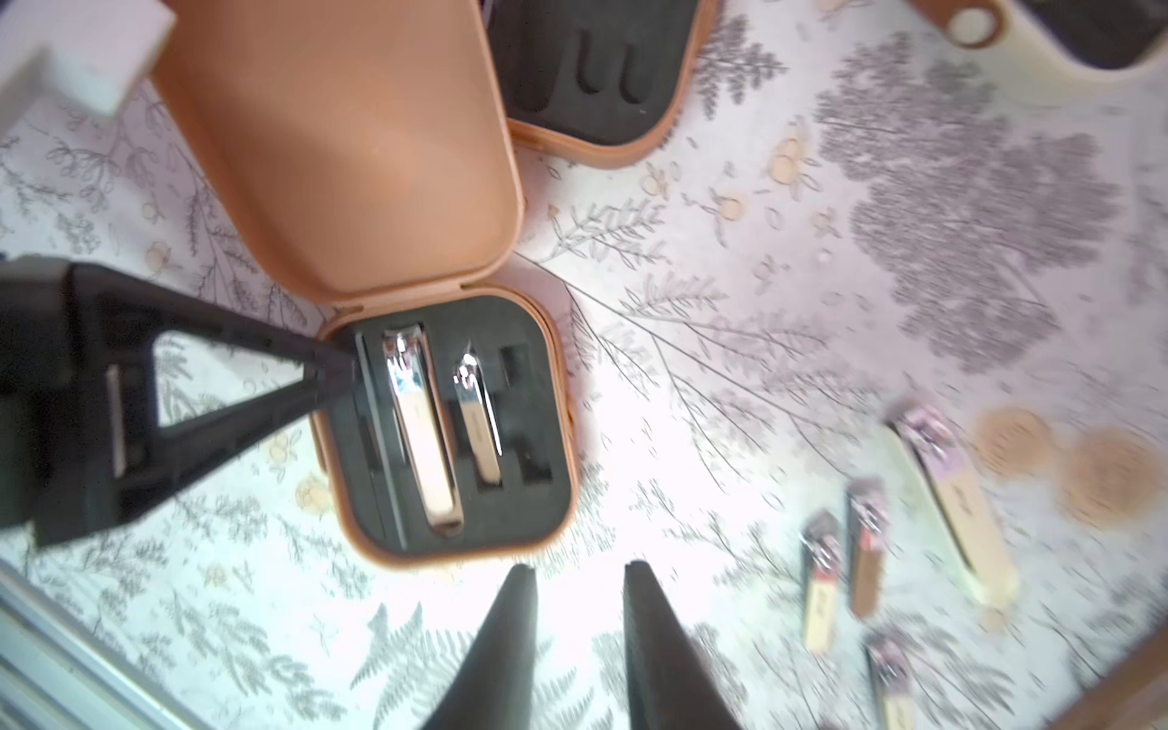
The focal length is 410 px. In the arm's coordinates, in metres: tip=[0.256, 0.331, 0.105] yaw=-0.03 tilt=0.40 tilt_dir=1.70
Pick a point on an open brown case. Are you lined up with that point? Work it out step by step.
Open brown case: pixel (538, 513)
Spot straight below the gripper: (593, 466)
Offset right in the image: about -0.023 m
Offset up in the image: about -0.017 m
Image right, in the arm's axes = (cos(yaw), sin(yaw)) = (cos(-0.03), sin(-0.03)) = (1.000, -0.030)
Image up, in the arm's axes = (-sin(yaw), cos(yaw)) = (0.030, 1.000)
Move = offset right * image right + offset up * image up = -0.023 * (1.000, -0.030) + (-0.017) * (0.030, 1.000) = (-0.024, -0.016) m
Target = tip + move = (0.256, 0.331) + (-0.024, -0.016) = (0.232, 0.315) m
Distance to move = sqrt((-0.024)^2 + (-0.016)^2) = 0.029 m
Lined up (within 0.02 m)? 0.029 >= 0.02, so no
